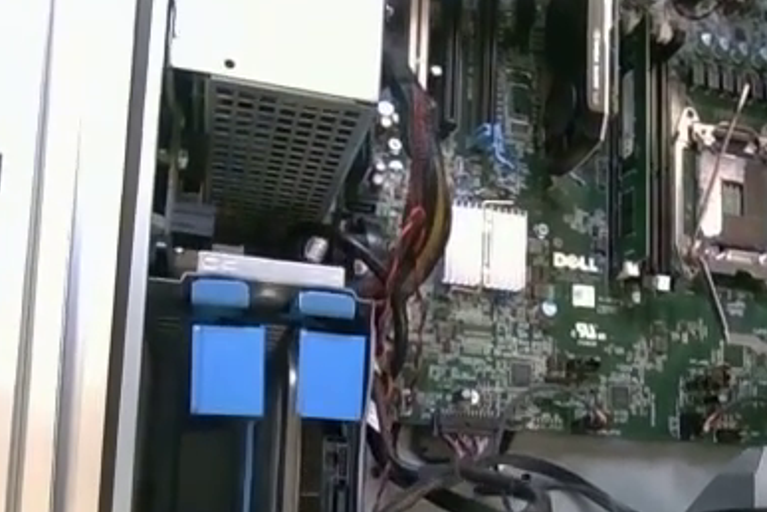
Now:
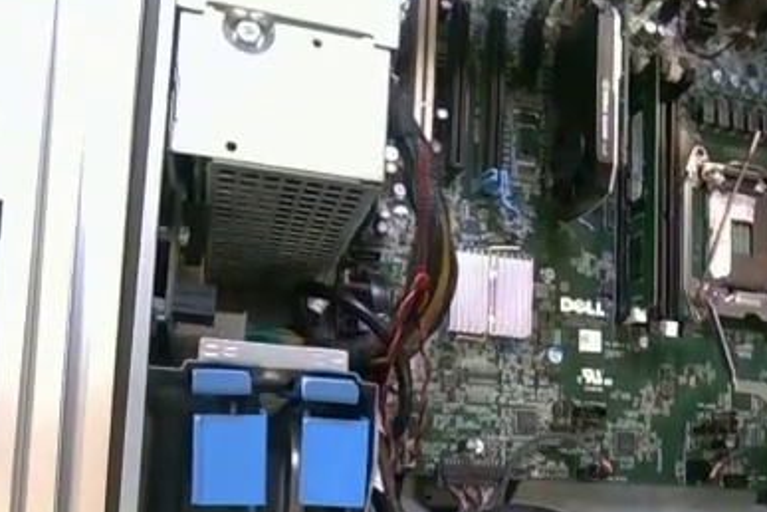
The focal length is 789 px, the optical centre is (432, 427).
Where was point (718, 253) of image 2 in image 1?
[709, 211]
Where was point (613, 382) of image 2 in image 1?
[607, 336]
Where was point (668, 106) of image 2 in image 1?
[659, 67]
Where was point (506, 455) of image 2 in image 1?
[501, 406]
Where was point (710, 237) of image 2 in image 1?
[701, 196]
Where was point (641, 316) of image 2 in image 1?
[633, 270]
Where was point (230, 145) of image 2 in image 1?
[229, 63]
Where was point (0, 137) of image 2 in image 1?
[0, 91]
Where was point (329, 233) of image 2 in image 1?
[326, 166]
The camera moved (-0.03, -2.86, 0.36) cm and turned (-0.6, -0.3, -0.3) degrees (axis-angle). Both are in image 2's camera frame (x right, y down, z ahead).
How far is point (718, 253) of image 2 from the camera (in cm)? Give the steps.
Match in image 1: (709, 211)
Lens distortion: small
Corrected for the turn = (709, 211) rotated by (0.6, 0.3, 0.3) degrees = (716, 203)
Shift in y = 203 - 253 = -50 px
Pixels from centre = 203 - 427 = -224 px
Depth = (focal length · move down - pixels from centre · move ahead) / shift = (789 · (-2.86) - (-224) · 0.36) / (-50) = (-2256.54 - (-80.64)) / (-50) = -2175.9 / (-50) = 43.5 cm
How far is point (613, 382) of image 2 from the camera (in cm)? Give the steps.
Match in image 1: (607, 336)
Lens distortion: small
Corrected for the turn = (607, 336) rotated by (0.6, 0.3, 0.3) degrees = (612, 328)
Shift in y = 328 - 382 = -54 px
Pixels from centre = 328 - 427 = -99 px
Depth = (focal length · move down - pixels from centre · move ahead) / shift = (789 · (-2.86) - (-99) · 0.36) / (-54) = (-2256.54 - (-35.64)) / (-54) = -2220.9 / (-54) = 41.1 cm
